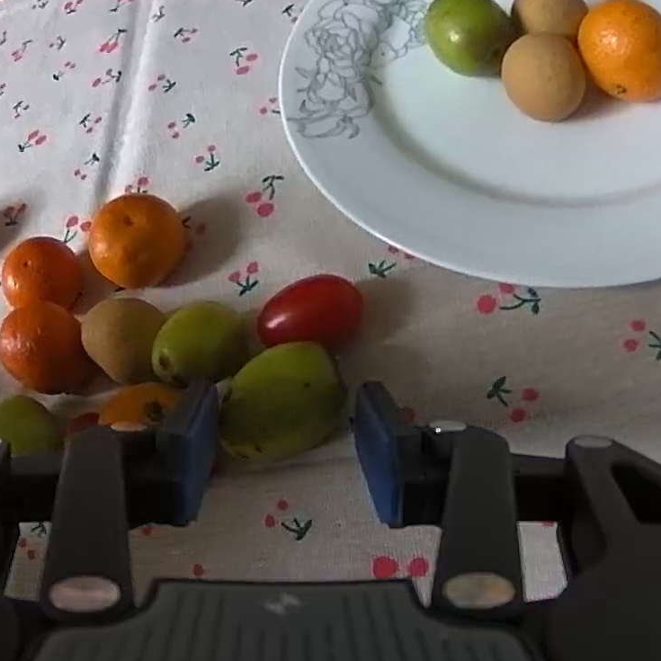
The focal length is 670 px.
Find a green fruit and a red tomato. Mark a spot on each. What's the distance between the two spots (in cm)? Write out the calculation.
Green fruit: pixel (281, 407), depth ≈ 16.3 cm
Red tomato: pixel (322, 310), depth ≈ 18.2 cm
Gap in the image plane ≈ 2.5 cm
Depth gap = 18.2 − 16.3 = 1.9 cm
Straight-line distance = √(gap in the image plane² + depth gap²) = √(2.5² + 1.9²) = 3.1 cm
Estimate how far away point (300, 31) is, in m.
0.255
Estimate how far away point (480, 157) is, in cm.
20.5
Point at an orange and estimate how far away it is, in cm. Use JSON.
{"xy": [627, 42], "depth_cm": 17.4}
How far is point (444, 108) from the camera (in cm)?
22.2
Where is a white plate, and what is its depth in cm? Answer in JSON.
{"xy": [621, 192], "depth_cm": 17.9}
